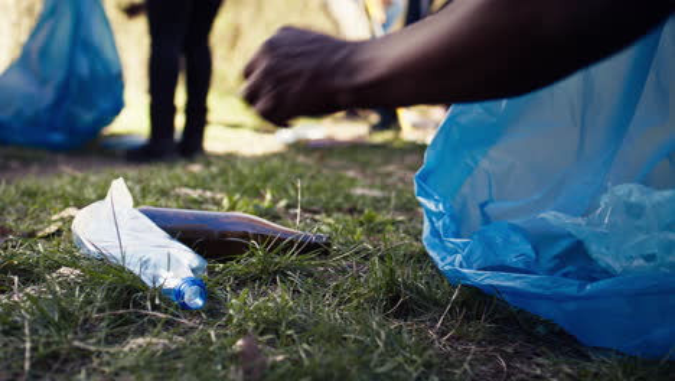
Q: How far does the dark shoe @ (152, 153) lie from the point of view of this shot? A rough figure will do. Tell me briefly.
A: It's about 3.5 meters away.
